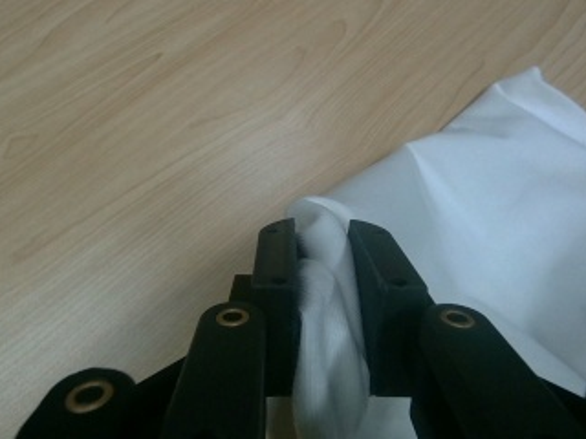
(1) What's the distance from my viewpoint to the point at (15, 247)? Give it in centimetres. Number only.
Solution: 19.5
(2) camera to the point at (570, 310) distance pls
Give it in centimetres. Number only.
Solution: 21.4
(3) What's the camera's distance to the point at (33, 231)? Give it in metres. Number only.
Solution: 0.199
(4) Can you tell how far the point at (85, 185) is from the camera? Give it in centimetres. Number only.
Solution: 21.3
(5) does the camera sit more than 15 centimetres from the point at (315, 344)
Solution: No.
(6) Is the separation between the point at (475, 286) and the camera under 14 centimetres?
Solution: No.
